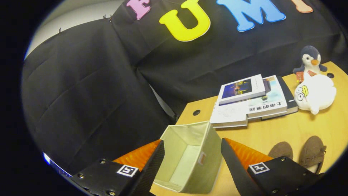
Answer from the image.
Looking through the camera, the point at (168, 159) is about 16 in away.
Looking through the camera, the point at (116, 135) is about 31 in away.
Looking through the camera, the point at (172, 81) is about 38 in away.
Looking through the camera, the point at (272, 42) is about 16 in away.
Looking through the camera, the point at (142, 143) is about 36 in away.
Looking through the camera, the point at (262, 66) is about 22 in away.
